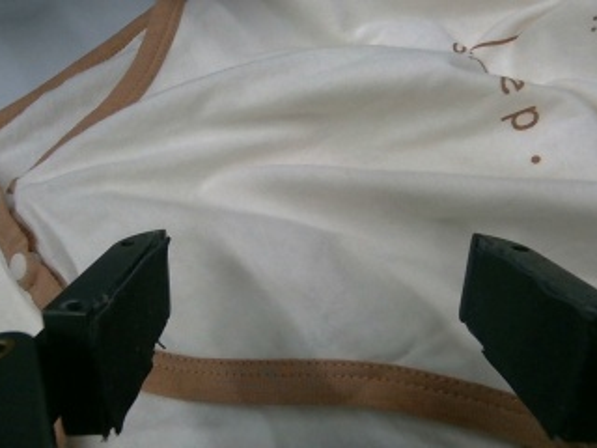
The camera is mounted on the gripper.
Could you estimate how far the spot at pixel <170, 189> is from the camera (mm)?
153
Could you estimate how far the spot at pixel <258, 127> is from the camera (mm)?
162
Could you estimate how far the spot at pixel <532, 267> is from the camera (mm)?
71
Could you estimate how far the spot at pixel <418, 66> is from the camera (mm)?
167
